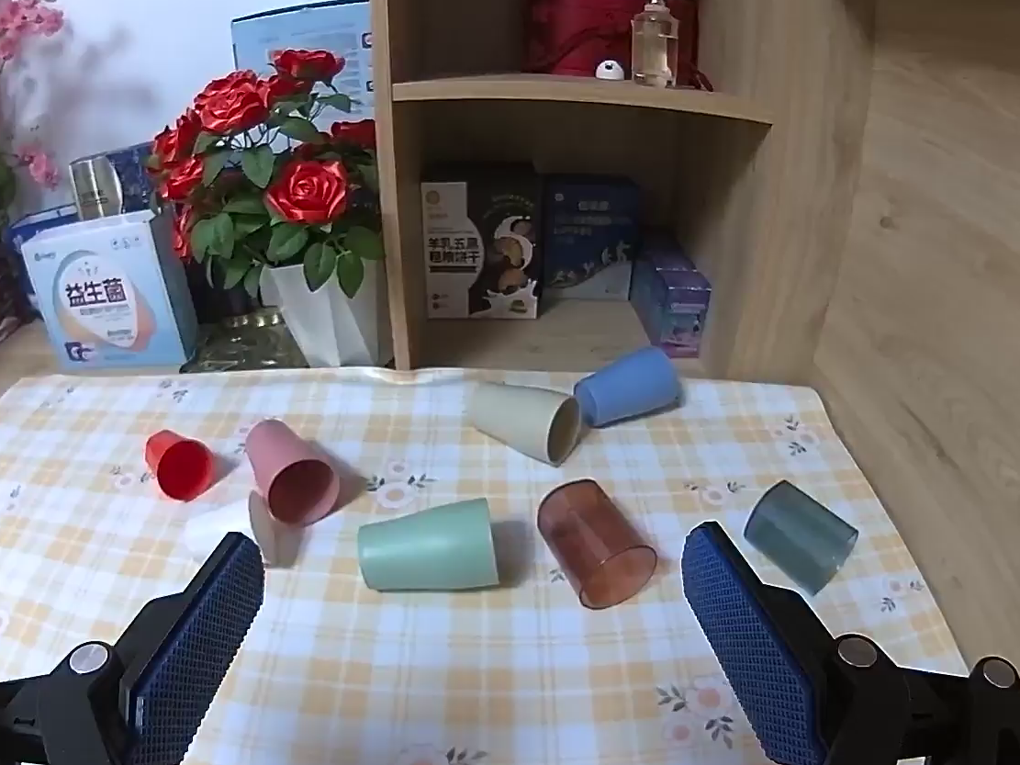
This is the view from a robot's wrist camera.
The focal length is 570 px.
In a pixel editor, which arrow, left or right, would you hold to drag a marker placed on the green cup seen at (438, 547) over to the blue cup seen at (642, 381)? -> right
If you crop this photo from the bottom edge upward, is the green cup seen at (438, 547) the last of the two to be cut away, compared with the vase seen at (336, 331)? -> no
If every pixel's x is replaced by image width minus x, does the vase seen at (336, 331) then sit to the right or left of the blue cup seen at (642, 381)? -> right
With a gradient filter shading the lower part of the frame, which of the vase seen at (336, 331) or the green cup seen at (438, 547) receives heavier shading? -> the green cup
What sign is the pink cup seen at (305, 493)'s horizontal offset from centre if rightward counts as positive, positive or negative? -> negative
From the point of view of a person staring straight into this camera, is the pink cup seen at (305, 493) toward their left or right? -> right
